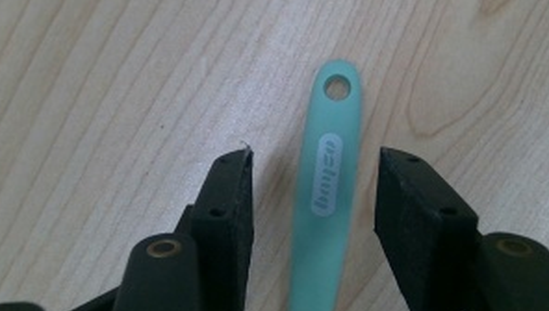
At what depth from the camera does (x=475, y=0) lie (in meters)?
0.119

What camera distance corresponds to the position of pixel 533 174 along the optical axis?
0.118m

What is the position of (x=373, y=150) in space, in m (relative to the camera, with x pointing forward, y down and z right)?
(0.122, -0.001, 0.030)

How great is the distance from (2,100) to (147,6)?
0.057m

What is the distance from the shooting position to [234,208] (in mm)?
77

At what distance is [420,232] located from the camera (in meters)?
0.076

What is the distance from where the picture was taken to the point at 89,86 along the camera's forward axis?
12.9cm

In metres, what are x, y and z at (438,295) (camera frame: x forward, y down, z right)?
(0.074, 0.026, 0.030)

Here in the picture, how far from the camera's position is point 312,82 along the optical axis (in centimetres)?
12.3

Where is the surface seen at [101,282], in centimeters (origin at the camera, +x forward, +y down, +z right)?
(12.9, 4.1, -5.6)

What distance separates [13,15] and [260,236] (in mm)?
108

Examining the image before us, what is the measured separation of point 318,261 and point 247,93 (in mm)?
56

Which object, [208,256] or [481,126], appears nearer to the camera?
[208,256]

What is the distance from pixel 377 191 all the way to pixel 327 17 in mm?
55

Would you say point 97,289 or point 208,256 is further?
point 97,289

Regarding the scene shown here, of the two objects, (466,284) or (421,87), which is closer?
(466,284)

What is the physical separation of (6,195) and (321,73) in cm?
11.0

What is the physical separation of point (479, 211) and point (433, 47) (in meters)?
0.051

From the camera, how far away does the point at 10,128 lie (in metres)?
0.131

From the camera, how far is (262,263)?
12.5 centimetres

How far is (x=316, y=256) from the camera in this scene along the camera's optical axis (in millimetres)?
121
